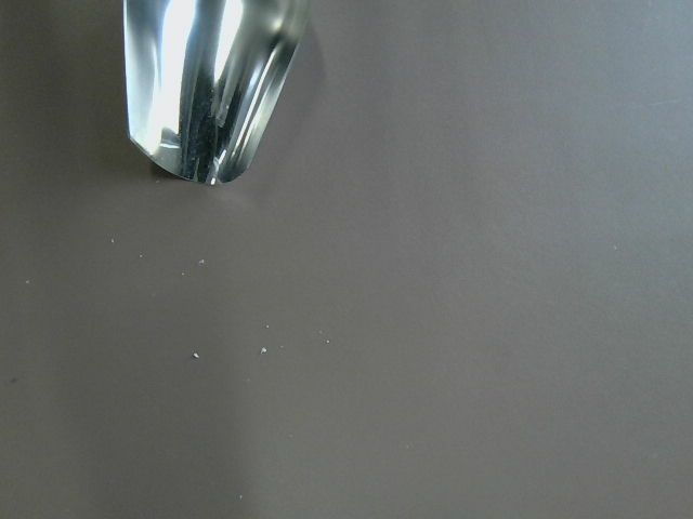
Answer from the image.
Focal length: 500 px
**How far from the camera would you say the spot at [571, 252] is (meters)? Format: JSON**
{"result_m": 0.304}

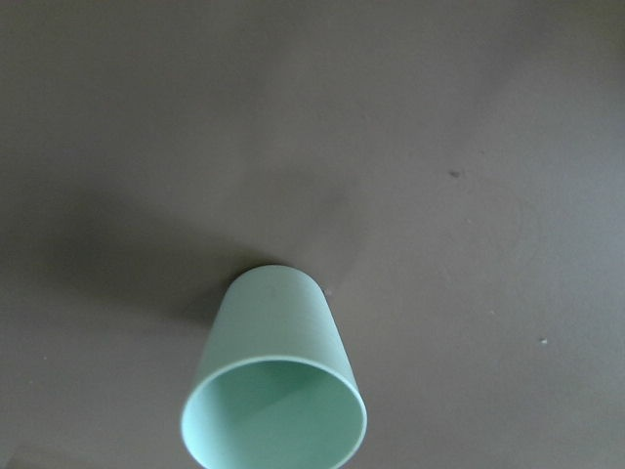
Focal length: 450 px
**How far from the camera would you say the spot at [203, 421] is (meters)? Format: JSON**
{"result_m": 0.193}

